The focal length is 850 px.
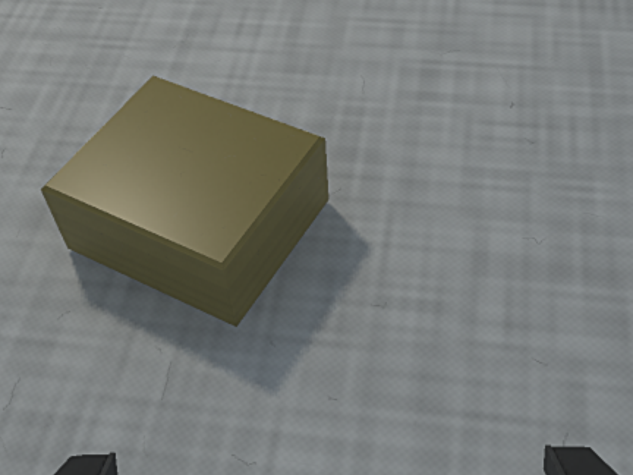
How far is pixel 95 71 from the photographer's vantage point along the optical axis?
1.080ft

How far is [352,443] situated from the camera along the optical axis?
226 mm

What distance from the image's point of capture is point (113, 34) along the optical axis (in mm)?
343

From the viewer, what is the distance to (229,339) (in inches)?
9.81

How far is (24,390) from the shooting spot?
0.793ft

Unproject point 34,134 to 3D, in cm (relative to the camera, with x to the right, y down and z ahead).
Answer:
(-10.2, -3.7, 30.9)

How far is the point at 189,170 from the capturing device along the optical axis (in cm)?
25.1

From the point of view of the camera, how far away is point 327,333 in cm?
24.9

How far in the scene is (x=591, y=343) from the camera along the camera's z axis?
0.795ft

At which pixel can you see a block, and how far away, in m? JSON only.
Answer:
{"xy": [191, 197], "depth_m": 0.244}

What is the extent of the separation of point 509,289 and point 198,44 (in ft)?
0.526

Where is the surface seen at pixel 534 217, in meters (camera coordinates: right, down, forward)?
(0.070, -0.006, 0.273)
